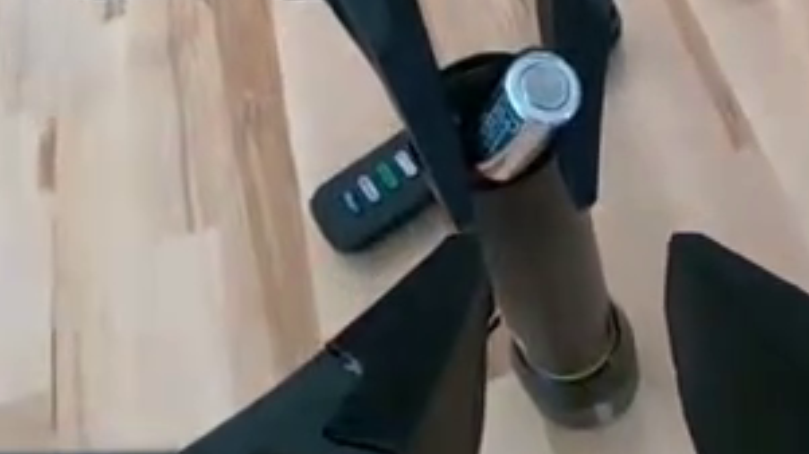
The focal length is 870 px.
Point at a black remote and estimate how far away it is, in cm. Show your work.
Location: (372, 200)
Edge pixels: (351, 163), (395, 231)
Size in pixels = √((395 − 351)² + (231 − 163)²) = 81 px
Physical size ≈ 4.0 cm
Distance = focal length × physical size / size in pixels = 870 × 4.0 / 81 = 43.0 cm
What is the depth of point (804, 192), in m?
0.386
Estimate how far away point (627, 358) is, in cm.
32.3
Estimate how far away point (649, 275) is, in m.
0.380
